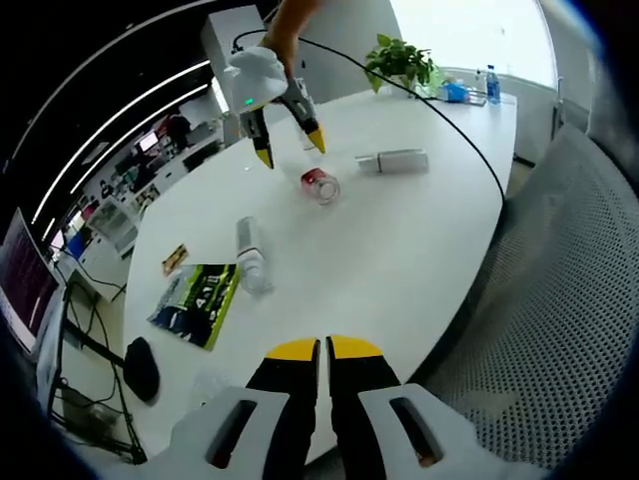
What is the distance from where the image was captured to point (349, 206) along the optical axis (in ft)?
0.939

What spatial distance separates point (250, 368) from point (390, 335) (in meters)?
0.128

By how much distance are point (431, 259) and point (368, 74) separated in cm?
113.3

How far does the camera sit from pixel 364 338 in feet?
0.516

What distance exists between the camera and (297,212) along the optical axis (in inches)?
12.25

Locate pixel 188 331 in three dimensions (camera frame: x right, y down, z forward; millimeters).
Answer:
(-162, 109, 199)

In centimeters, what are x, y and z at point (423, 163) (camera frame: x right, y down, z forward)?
(16.1, -12.2, 29.7)

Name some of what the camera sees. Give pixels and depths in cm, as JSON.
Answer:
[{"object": "white table", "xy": [399, 240], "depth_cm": 22.0}]

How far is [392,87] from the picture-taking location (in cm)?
82.9

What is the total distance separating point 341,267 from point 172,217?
54.7cm

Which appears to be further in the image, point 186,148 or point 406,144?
point 186,148

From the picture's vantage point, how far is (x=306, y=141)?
40.4 centimetres

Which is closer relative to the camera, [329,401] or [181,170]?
[329,401]

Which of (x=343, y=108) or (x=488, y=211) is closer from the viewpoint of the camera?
(x=488, y=211)

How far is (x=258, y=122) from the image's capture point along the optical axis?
0.868 ft

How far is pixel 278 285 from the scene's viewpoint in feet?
0.730

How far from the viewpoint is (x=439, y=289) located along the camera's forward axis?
16.6 cm

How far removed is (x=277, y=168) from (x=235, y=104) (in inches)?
11.58
